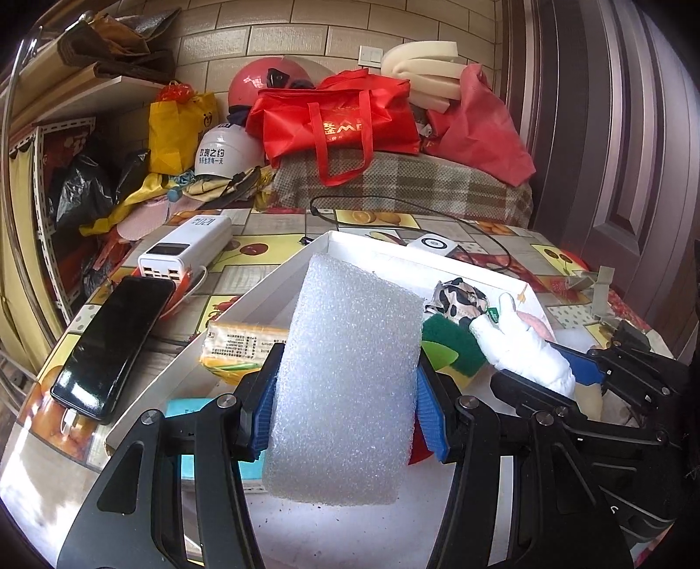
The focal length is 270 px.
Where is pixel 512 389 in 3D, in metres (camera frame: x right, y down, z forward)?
(0.086, 0.054, 0.114)

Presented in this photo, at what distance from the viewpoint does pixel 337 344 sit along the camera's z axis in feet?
0.289

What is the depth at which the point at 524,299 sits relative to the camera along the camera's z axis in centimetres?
25.3

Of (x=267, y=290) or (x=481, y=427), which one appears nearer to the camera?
(x=481, y=427)

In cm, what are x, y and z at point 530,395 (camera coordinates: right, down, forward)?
(9.0, 5.3, 10.2)

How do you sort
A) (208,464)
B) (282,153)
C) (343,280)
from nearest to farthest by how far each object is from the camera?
(208,464) < (343,280) < (282,153)

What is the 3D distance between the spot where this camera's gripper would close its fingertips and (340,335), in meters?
0.045

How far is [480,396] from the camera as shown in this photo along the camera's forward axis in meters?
0.173

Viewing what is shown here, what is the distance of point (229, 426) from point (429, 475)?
12.2cm

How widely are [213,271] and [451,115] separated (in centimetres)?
73.7

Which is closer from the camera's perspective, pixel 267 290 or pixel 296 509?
pixel 296 509

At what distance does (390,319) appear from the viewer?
9.9 cm

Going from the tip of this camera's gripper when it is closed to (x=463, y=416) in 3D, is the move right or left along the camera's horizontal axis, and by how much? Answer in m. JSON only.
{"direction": "right", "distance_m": 0.037}

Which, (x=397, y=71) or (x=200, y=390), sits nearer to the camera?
(x=200, y=390)

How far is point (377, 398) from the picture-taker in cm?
8.5

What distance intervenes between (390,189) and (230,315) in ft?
1.793

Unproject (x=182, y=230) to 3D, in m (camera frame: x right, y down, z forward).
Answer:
(-0.213, -0.073, 0.300)

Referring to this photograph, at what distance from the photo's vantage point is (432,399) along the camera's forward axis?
81 mm

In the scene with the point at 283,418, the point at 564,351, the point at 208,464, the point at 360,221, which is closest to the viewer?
the point at 208,464

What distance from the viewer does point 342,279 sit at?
99mm

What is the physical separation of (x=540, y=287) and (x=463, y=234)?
0.636 ft

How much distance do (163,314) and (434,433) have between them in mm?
235

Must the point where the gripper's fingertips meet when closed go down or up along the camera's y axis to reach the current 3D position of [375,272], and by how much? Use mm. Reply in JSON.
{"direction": "up", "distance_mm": 51}

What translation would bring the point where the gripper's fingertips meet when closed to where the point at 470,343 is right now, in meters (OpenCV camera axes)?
(0.094, 0.008, 0.055)

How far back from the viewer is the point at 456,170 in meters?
0.598

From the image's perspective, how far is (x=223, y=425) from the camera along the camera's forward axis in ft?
0.207

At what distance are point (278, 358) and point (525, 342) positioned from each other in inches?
4.92
